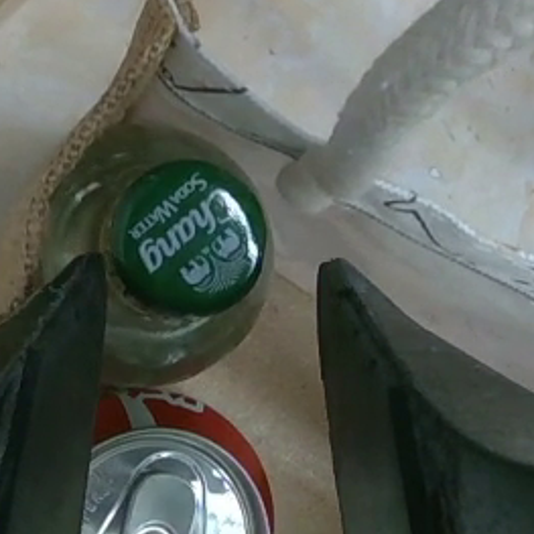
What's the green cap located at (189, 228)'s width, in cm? Around 2.6 cm
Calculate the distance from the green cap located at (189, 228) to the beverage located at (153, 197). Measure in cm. Around 0.8 cm
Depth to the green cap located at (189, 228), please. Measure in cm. Around 13.0 cm
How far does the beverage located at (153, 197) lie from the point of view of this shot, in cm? Around 13.0 cm
